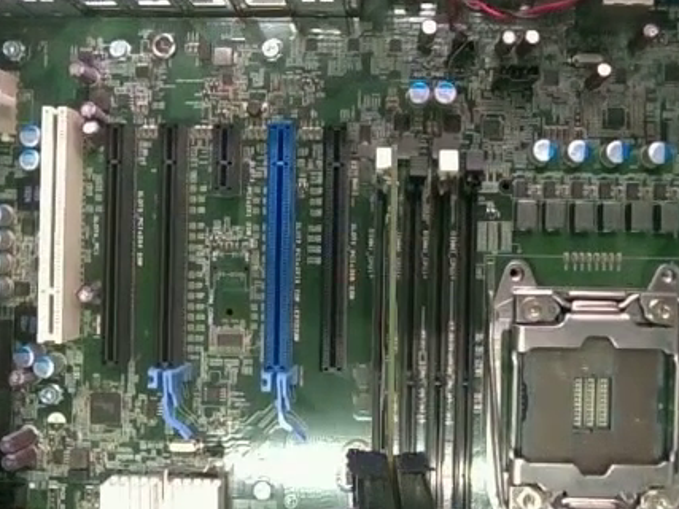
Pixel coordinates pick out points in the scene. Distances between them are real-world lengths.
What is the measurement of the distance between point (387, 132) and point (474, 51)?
0.146 feet

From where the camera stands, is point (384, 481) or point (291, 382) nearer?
point (384, 481)

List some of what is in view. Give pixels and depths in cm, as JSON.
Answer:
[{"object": "empty processor socket", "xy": [590, 393], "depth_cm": 22.8}]

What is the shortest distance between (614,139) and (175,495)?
21.0 centimetres

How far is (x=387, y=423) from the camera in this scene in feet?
0.759

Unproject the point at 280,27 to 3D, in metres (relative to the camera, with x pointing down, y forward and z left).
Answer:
(-0.086, 0.237, 0.022)

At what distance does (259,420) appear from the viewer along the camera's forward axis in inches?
9.41

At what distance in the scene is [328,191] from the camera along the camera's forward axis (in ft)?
0.751

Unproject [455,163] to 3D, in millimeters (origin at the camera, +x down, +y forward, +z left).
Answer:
(-32, 214, -40)

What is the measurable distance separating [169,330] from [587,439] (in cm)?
15.9

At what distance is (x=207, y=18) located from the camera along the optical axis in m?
0.238

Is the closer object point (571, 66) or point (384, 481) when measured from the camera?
point (384, 481)

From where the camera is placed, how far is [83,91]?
0.793 feet

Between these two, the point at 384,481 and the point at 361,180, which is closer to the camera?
the point at 384,481

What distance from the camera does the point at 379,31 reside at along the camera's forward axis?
0.770 ft

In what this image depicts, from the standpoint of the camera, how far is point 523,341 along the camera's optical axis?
225 millimetres

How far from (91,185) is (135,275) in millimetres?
39

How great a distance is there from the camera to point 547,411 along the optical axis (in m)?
0.229
